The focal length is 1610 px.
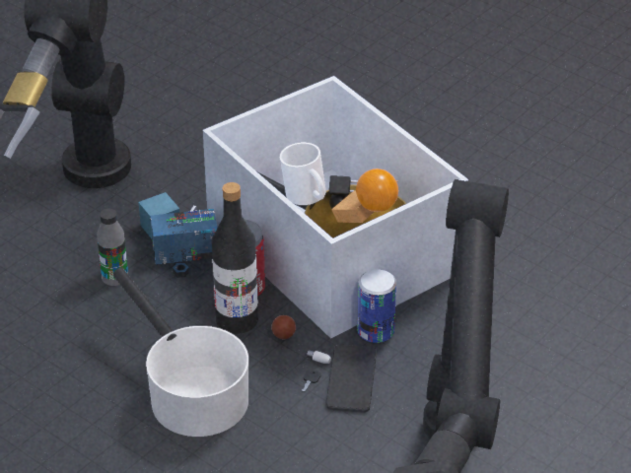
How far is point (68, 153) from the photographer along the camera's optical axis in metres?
3.22

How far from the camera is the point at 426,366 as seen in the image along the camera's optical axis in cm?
280.7

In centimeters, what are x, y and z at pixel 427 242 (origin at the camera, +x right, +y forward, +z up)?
(20.0, 288.2, -1.1)

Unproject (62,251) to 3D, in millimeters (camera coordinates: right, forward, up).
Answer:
(-477, 3042, -29)

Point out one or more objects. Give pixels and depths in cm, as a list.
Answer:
- bottle (110, 246): 290.8 cm
- box (182, 236): 298.0 cm

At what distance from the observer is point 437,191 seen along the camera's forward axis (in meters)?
2.83

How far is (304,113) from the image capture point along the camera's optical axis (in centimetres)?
309.5

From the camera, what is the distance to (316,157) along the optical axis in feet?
9.65

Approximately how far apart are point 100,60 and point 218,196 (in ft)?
1.12

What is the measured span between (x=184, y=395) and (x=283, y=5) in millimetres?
1355

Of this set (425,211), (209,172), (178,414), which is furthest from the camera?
(209,172)

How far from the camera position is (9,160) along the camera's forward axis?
3.26 meters

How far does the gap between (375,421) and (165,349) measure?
37.7cm

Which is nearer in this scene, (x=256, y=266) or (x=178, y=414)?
(x=178, y=414)

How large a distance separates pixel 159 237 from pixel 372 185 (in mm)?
421

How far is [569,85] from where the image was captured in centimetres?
346.4

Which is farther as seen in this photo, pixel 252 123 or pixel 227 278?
pixel 252 123

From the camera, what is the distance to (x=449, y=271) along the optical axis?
2970 millimetres
